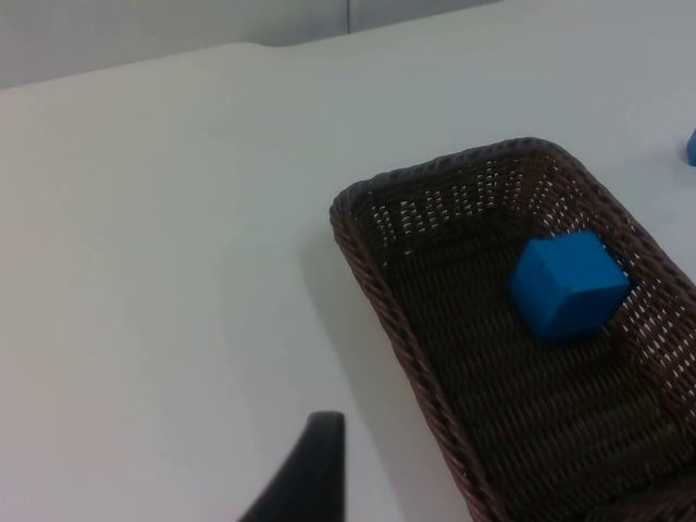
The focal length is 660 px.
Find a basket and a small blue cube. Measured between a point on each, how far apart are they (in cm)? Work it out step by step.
Basket: pixel (576, 430), depth ~ 42.5 cm
Small blue cube: pixel (569, 285), depth ~ 43.0 cm
Gap in the image plane ~ 9.1 cm
Depth gap = 43.0 - 42.5 = 0.5 cm
Distance = sqrt(gap in the image plane**2 + depth gap**2) = sqrt(9.1**2 + 0.5**2) = 9.1 cm
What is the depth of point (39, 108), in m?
0.662
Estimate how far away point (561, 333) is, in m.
0.459
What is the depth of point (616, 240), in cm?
46.1
